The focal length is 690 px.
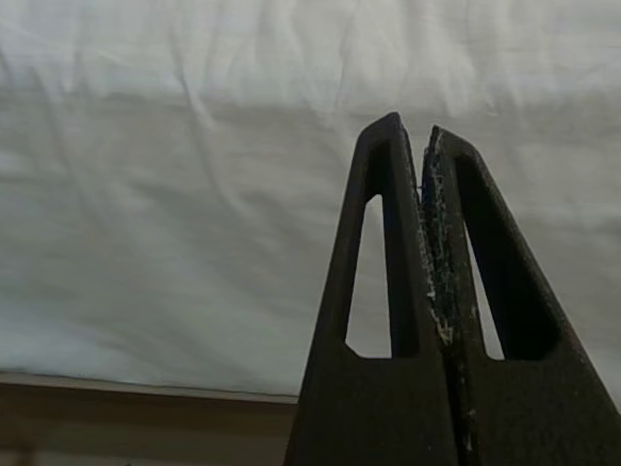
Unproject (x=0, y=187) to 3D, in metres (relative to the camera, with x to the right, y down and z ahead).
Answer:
(-0.166, -0.026, 0.385)

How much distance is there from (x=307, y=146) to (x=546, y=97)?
0.113m

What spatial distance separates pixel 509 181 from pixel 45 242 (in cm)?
26.0

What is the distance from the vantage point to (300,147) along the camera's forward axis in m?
0.329

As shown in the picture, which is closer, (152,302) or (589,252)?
(589,252)

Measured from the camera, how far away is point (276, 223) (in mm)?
359

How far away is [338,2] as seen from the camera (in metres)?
0.328

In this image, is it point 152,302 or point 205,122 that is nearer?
point 205,122

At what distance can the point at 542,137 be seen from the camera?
1.003ft

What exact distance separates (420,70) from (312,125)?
5.6 cm

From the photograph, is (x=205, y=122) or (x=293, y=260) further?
(x=293, y=260)

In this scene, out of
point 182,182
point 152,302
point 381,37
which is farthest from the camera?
point 152,302

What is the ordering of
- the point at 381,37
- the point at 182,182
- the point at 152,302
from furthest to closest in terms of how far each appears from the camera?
the point at 152,302, the point at 182,182, the point at 381,37

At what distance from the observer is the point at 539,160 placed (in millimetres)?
312

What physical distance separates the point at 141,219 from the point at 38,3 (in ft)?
0.393

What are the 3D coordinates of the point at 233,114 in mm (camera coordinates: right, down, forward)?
(-36, -57, 329)

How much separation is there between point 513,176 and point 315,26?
11.8cm

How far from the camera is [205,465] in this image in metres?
0.751

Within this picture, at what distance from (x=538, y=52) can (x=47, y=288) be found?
0.311 metres

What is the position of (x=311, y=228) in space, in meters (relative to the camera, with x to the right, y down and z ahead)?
(0.001, -0.003, 0.355)

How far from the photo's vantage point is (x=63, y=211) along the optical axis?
15.18 inches

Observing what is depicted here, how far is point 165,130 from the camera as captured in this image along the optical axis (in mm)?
342

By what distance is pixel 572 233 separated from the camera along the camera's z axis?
32.8 cm
